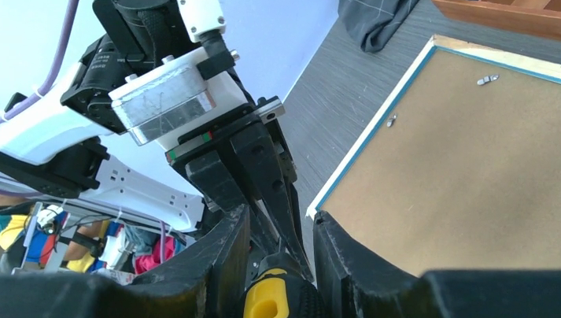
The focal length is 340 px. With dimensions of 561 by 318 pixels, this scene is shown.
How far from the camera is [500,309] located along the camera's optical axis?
0.030 m

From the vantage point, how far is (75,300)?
32mm

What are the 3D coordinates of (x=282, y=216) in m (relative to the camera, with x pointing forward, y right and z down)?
(0.229, 0.002, 0.039)

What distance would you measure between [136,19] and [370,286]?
210 mm

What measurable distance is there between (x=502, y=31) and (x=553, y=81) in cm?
11.3

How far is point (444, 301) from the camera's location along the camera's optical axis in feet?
0.103

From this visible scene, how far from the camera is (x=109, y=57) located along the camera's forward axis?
28.3cm

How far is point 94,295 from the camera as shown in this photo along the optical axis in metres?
0.035

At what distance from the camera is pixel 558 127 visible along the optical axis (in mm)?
329

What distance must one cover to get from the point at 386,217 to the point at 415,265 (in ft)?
0.260

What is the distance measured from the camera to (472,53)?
447 mm

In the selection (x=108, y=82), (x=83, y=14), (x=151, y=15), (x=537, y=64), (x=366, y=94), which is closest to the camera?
(x=151, y=15)

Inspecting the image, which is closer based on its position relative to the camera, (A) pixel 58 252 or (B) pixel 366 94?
(B) pixel 366 94

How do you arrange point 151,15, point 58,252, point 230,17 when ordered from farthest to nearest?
point 58,252 > point 230,17 > point 151,15

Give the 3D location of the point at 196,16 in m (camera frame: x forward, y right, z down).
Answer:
(0.168, -0.041, -0.069)

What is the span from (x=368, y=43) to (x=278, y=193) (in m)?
0.482

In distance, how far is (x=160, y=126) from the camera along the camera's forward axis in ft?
0.525

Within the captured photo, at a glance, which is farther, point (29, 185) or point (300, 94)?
point (300, 94)

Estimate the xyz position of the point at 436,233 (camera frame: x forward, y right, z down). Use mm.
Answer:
(387, 182, 87)

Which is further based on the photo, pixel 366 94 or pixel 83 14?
pixel 83 14

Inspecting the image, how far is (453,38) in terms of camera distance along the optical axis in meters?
0.485

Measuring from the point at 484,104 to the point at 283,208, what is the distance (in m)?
0.317

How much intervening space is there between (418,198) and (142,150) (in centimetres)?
72.5
